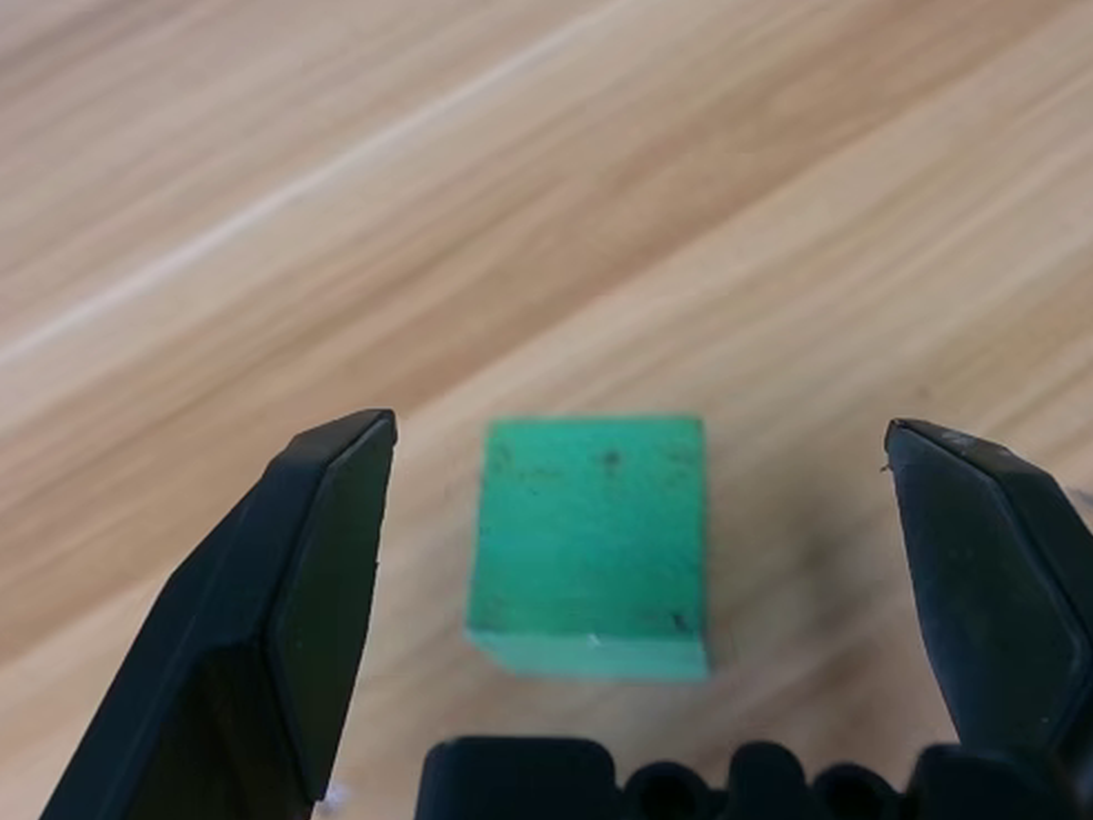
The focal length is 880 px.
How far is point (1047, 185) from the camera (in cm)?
21.2
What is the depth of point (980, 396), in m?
0.190
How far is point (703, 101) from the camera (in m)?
0.244
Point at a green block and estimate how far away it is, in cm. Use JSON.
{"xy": [592, 534], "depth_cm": 14.7}
